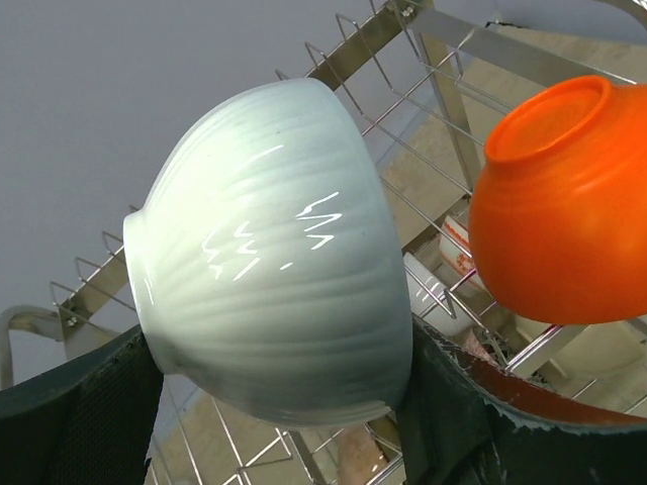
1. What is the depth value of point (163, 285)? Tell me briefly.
10.6 cm or so.
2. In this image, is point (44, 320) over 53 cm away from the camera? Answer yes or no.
no
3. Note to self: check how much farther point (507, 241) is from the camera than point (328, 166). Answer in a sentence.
My estimate is 6.9 cm.
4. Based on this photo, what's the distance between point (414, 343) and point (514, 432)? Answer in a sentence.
It comes to 4.9 cm.
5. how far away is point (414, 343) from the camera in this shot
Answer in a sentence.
It's 11.3 cm away.
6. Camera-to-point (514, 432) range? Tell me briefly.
Approximately 6.4 cm.
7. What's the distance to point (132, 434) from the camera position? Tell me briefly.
10.4 cm.
